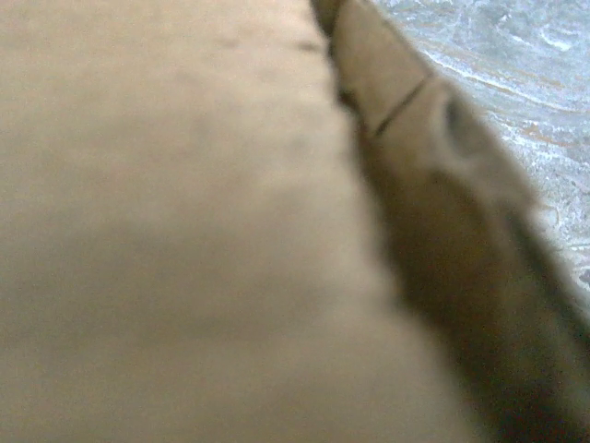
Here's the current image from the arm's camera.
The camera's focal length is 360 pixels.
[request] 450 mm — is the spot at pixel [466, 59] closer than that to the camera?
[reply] yes
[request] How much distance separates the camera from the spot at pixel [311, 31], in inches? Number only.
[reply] 8.9
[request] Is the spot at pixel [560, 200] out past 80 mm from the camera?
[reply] yes
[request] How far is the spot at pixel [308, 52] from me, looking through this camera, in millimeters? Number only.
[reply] 221
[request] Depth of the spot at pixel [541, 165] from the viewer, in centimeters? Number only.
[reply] 20.0
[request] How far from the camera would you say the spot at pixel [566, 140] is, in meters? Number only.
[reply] 0.207
